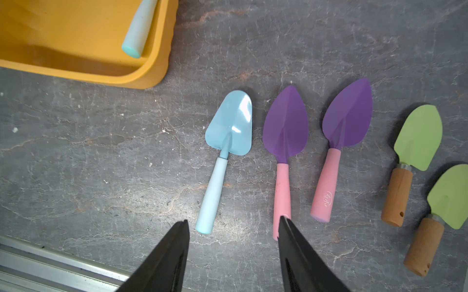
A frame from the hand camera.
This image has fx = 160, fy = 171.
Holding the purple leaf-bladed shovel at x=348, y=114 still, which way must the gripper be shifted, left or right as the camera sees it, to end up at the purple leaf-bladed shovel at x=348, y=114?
Right.
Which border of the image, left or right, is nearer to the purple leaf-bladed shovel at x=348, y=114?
Right.
